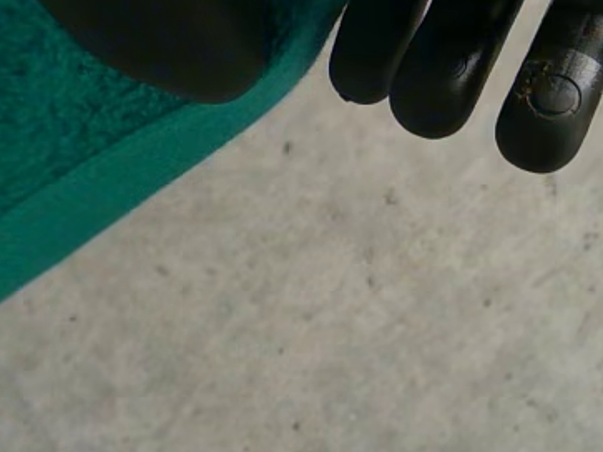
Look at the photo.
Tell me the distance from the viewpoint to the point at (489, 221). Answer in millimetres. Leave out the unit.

636

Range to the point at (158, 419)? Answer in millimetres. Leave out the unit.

571

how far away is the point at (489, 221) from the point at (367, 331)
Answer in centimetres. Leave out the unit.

16

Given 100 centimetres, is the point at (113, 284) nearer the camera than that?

Yes

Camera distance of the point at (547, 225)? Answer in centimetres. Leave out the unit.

65

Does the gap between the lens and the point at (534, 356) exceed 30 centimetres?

Yes

